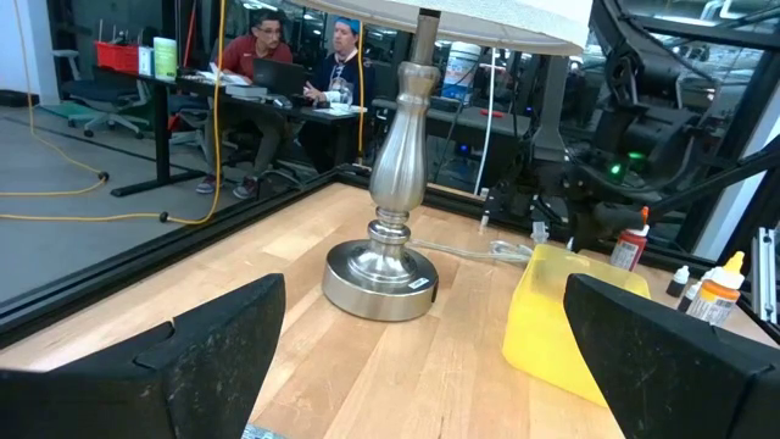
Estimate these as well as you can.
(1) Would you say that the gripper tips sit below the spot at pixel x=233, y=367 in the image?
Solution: No.
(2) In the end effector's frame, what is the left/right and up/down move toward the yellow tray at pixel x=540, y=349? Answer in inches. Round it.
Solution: Move the gripper 5 in right and 7 in down.
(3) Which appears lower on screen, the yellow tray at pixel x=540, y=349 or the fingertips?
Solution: The yellow tray at pixel x=540, y=349 is lower in the camera image.
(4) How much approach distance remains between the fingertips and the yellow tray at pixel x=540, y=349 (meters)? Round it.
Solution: About 0.21 m, forward only.
